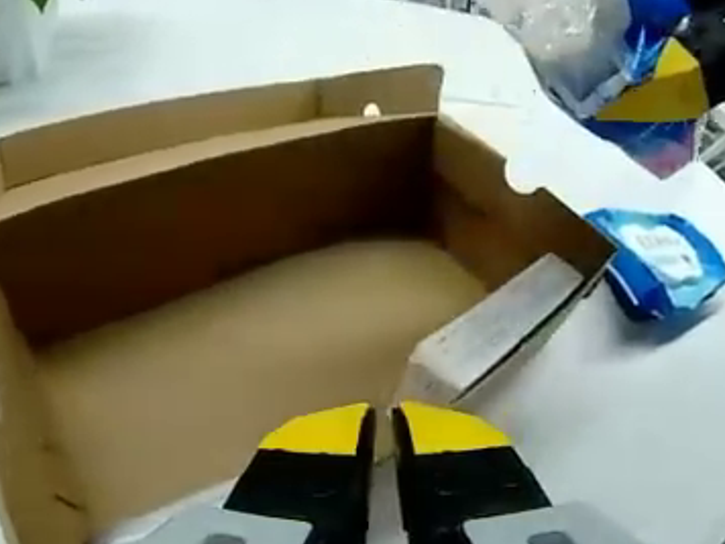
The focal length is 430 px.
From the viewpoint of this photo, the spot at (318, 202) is 26 cm away.
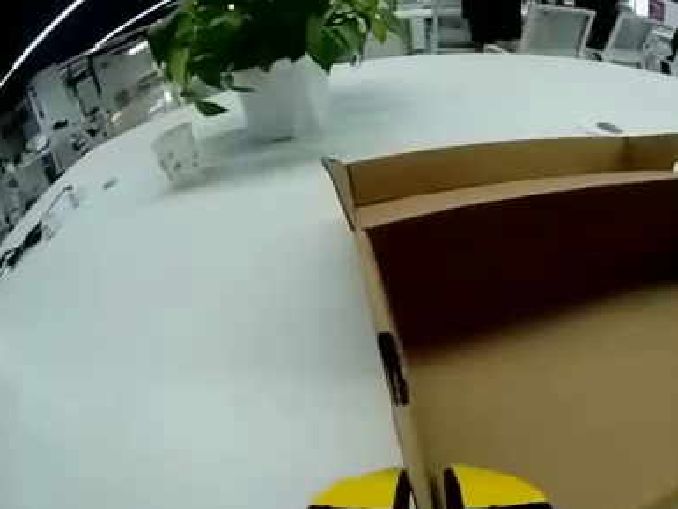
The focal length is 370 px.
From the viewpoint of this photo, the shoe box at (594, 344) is 18 cm away.
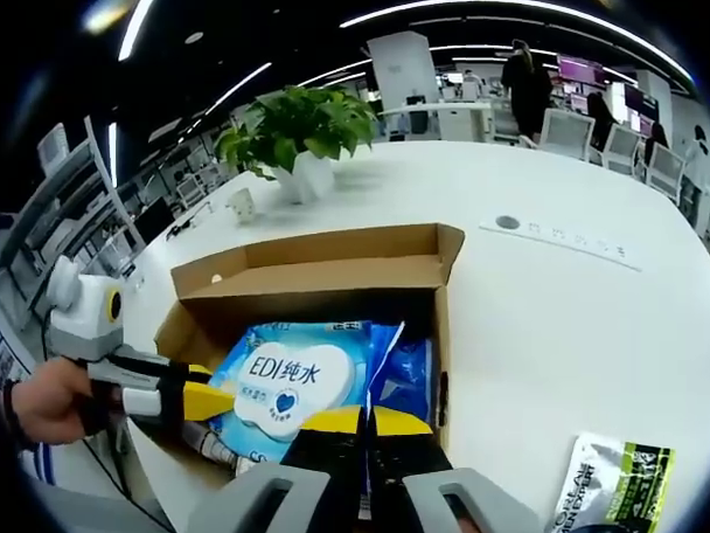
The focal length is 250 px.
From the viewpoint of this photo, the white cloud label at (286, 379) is 14 cm away.
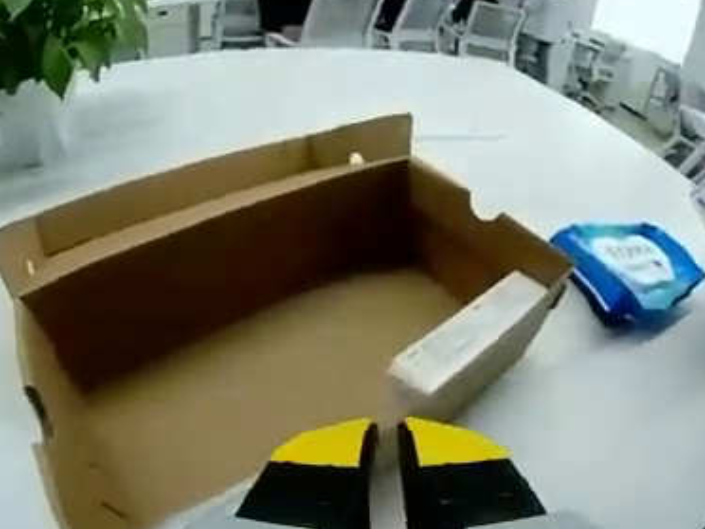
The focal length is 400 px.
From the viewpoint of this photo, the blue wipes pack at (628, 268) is 30 cm away.
